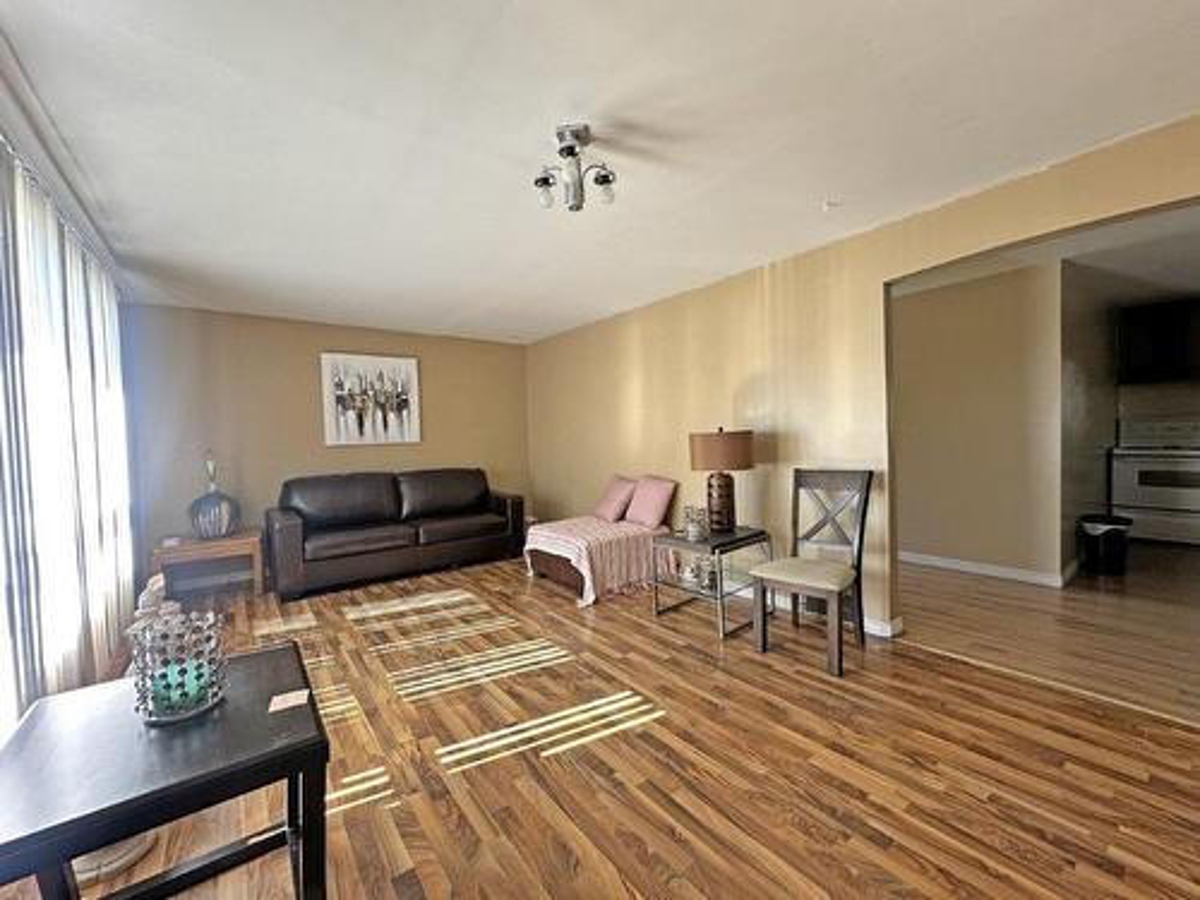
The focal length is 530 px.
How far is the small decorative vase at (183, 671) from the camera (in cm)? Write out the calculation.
Opposite edges: (174, 602), (174, 723)
Actual size ≈ 29.6 cm
Size in the image = 723 - 602 = 121 px
Depth = focal length * actual size / size in the image = 530 * 29.6 / 121 = 129.7 cm
